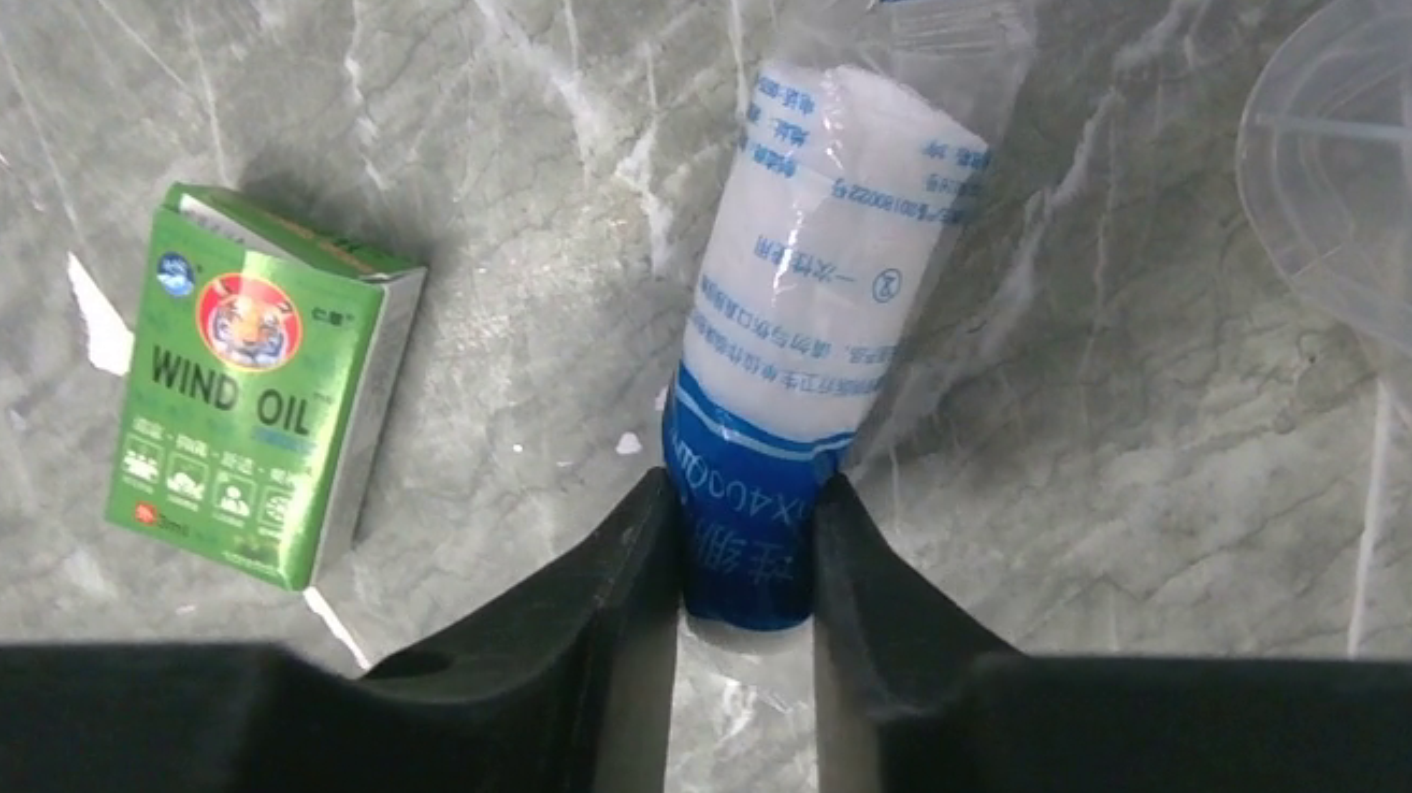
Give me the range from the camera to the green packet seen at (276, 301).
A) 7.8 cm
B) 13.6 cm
B
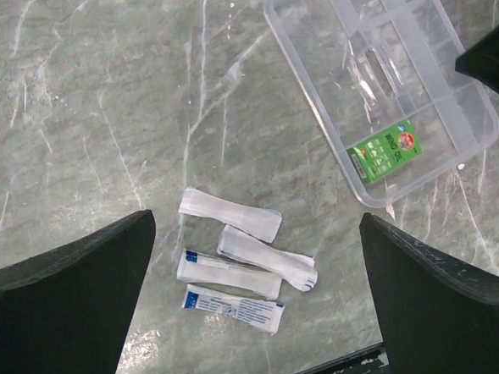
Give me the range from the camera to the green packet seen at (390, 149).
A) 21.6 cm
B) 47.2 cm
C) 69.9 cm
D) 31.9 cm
D
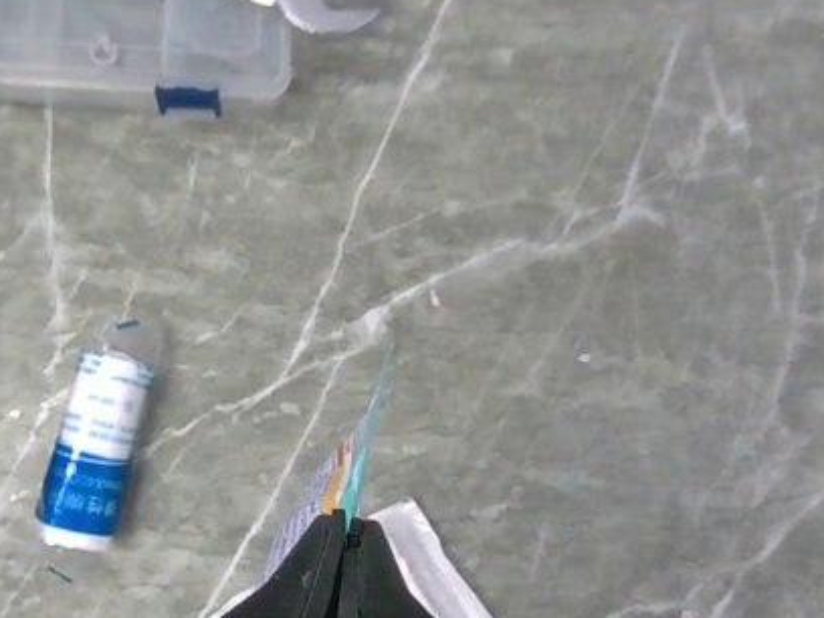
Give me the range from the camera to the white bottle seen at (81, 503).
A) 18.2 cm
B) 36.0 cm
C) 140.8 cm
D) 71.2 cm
B
